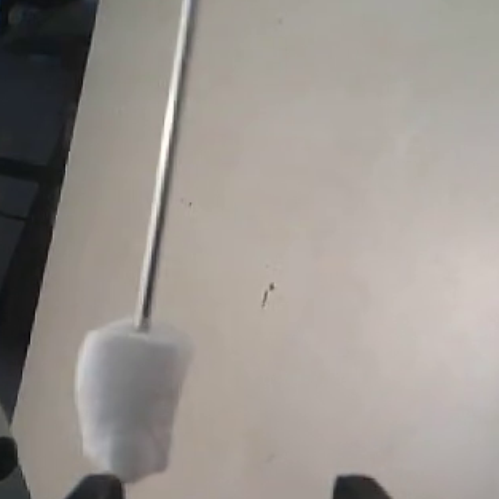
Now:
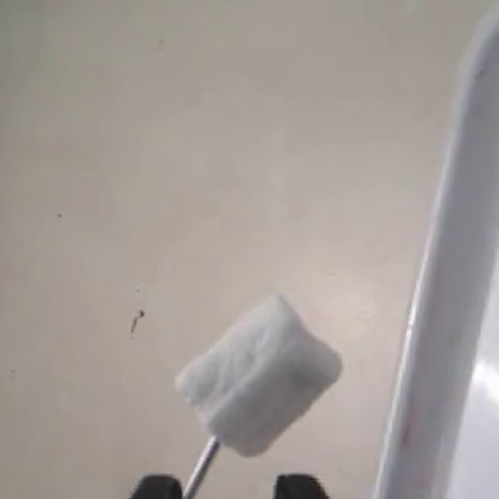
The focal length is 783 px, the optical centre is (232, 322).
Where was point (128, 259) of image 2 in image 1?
[256, 237]
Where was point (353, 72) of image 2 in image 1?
[474, 19]
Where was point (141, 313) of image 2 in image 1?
[271, 286]
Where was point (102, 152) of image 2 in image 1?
[228, 138]
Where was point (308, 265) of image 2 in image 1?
[436, 220]
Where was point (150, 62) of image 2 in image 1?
[270, 44]
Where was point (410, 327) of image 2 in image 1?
out of view
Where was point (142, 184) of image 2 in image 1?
[267, 163]
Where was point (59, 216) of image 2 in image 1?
[190, 204]
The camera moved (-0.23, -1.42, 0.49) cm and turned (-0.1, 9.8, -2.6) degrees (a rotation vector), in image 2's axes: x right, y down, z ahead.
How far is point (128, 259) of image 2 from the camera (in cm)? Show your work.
In image 1: (256, 237)
Lens distortion: small
Corrected for the turn = (256, 237) rotated by (0.1, -9.8, 2.6) degrees = (125, 233)
Shift in y = 233 - 259 = -26 px
Pixels from centre = 233 - 322 = -89 px
Depth = (focal length * move down - pixels from centre * move ahead) / shift = (783 * (-1.42) - (-89) * 0.49) / (-26) = (-1111.86 - (-43.61)) / (-26) = -1068.25 / (-26) = 41.1 cm
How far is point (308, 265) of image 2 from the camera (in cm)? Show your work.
In image 1: (436, 220)
Lens distortion: small
Corrected for the turn = (436, 220) rotated by (0.1, -9.8, 2.6) degrees = (302, 228)
Shift in y = 228 - 265 = -37 px
Pixels from centre = 228 - 322 = -94 px
Depth = (focal length * move down - pixels from centre * move ahead) / shift = (783 * (-1.42) - (-94) * 0.49) / (-37) = (-1111.86 - (-46.06)) / (-37) = -1065.8 / (-37) = 28.8 cm
